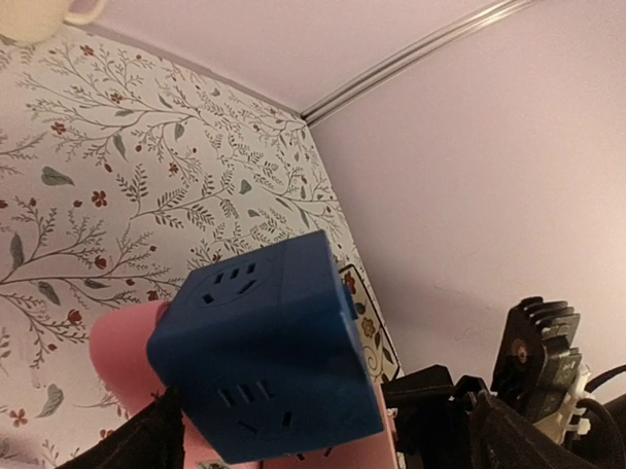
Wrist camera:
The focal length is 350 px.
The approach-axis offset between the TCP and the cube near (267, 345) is five millimetres.
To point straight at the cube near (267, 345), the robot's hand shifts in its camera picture up.
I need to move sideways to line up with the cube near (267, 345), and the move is sixteen millimetres to the left.
